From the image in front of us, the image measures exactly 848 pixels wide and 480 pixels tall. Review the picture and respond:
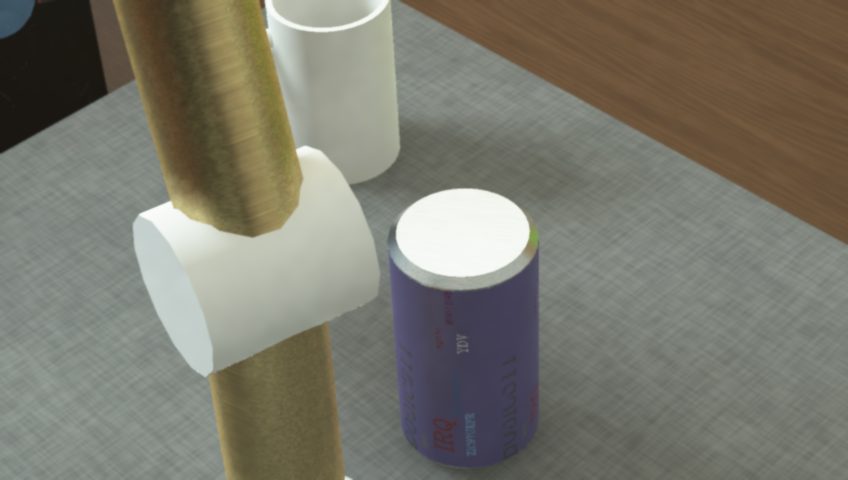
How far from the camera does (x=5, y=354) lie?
0.919m

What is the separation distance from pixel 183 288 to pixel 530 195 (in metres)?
0.384

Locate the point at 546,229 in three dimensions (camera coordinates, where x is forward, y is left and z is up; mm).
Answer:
(973, -66, 6)

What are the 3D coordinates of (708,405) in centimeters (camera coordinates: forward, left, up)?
(87.2, -13.7, -8.0)

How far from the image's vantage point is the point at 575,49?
2.434m

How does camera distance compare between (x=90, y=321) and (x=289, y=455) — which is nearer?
(x=289, y=455)

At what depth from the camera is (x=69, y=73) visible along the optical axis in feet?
4.950

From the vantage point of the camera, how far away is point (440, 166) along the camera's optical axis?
3.338ft

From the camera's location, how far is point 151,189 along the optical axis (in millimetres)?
1013

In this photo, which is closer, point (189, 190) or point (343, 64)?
point (189, 190)

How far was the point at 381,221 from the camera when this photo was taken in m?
0.984

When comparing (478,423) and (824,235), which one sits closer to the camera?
(478,423)

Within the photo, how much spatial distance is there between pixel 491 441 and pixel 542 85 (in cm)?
30.3

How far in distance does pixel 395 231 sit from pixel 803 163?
1.522 m

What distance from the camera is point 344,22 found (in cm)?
101.2

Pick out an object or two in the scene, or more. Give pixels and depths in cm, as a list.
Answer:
- mug (338,80): 96.1 cm

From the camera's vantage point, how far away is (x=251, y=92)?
62.3cm

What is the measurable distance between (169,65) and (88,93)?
0.946 metres
